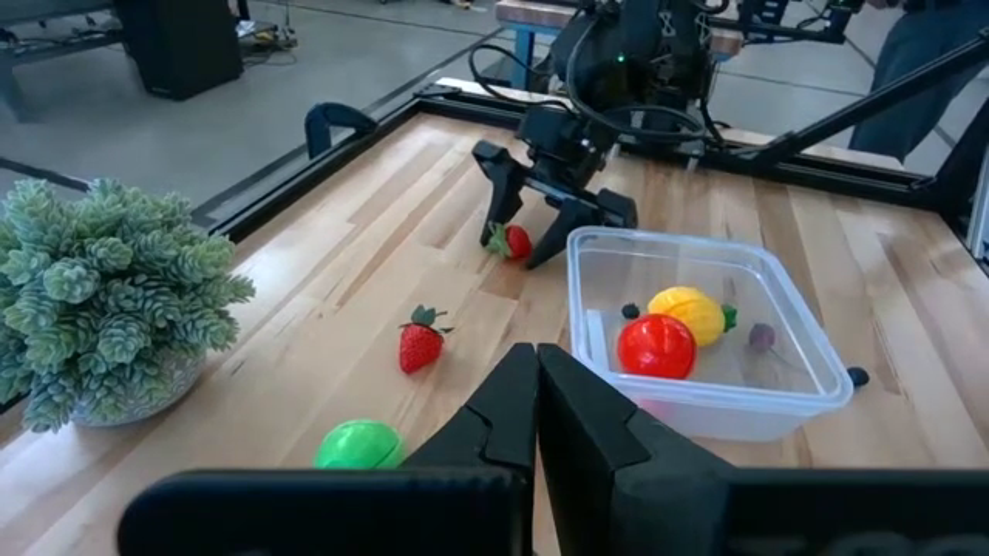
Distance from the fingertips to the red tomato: 25.6 cm.
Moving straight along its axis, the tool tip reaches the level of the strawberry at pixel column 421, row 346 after 23.1 cm.
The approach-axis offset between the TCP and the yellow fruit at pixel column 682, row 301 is 26.1 cm.
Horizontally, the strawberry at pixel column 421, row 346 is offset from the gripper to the left.
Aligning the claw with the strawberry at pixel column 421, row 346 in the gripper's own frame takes 6.7 cm left and 11.3 cm down.
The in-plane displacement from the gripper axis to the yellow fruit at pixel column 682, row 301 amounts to 13.1 cm right and 9.0 cm down.
